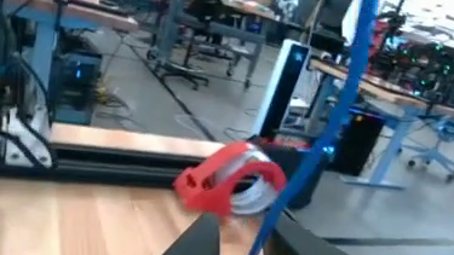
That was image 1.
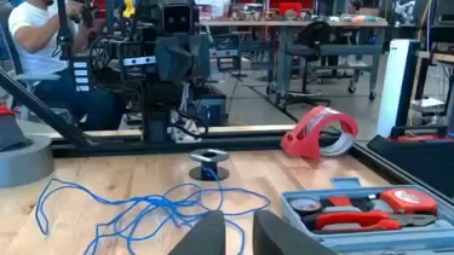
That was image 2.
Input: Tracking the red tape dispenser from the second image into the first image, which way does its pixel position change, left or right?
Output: left
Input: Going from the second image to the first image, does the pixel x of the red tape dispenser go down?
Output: yes
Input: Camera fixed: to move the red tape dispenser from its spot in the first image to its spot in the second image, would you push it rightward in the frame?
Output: yes
